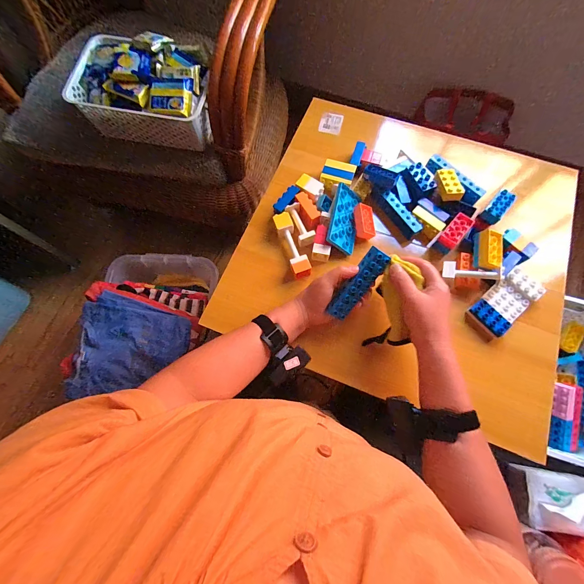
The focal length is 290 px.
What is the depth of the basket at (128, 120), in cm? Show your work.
Endpoints: (73, 68), (211, 140)
Actual span ≈ 36.9 cm
Span in pixels = sqrt((211 - 73)^2 + (140 - 68)^2) = 156 px
Distance from the camera = focal length * actual span / span in pixels = 290 * 36.9 / 156 = 68.6 cm
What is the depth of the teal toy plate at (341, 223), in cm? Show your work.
Endpoints: (349, 186), (339, 251)
Actual span ≈ 12.6 cm
Span in pixels = sqrt((349 - 339)^2 + (251 - 186)^2) = 66 px
Distance from the camera = focal length * actual span / span in pixels = 290 * 12.6 / 66 = 55.4 cm
